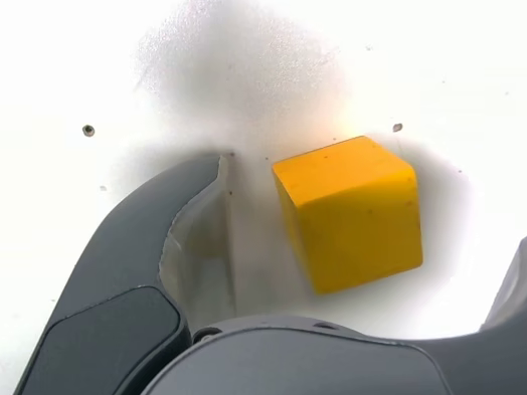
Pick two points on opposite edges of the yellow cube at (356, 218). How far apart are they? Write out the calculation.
Real span ≈ 5.3 cm
Opposite edges: (334, 144), (375, 280)
Span in pixels = √((375 - 334)² + (280 - 144)²) = 142 px
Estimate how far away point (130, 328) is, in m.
0.068
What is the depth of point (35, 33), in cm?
13.2
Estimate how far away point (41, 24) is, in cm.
13.1
